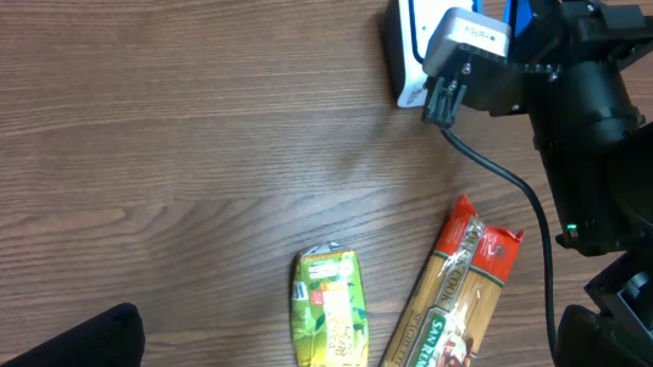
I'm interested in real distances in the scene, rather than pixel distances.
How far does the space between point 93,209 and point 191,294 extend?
0.126 metres

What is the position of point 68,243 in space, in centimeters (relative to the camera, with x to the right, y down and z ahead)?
(-24.5, 5.7, 38.7)

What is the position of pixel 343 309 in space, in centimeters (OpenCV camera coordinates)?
(1.6, 11.8, 37.1)

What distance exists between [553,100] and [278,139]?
0.879 ft

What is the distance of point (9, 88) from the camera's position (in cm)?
40.3

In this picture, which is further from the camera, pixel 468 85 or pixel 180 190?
pixel 180 190

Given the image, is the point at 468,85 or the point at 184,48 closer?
the point at 468,85

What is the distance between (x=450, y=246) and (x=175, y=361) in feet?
0.963

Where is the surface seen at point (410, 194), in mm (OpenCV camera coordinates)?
(94, 12, 436)

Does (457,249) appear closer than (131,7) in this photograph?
Yes

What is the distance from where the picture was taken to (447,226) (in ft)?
1.381

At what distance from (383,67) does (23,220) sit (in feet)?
1.301

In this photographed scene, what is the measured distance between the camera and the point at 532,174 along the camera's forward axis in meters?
0.458

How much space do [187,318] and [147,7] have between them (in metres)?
0.327

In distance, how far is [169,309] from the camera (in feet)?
1.275

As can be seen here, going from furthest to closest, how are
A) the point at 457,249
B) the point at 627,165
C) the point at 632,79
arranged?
1. the point at 632,79
2. the point at 457,249
3. the point at 627,165

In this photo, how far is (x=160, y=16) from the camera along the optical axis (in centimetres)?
43.1

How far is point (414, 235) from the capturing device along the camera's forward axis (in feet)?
1.408

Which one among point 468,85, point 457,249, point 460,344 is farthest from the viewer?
point 457,249

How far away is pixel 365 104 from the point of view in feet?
1.459

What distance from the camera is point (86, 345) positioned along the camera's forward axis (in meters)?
0.078

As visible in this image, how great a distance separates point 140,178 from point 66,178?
0.068m

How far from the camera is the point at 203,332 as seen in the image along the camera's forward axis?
38.9 centimetres
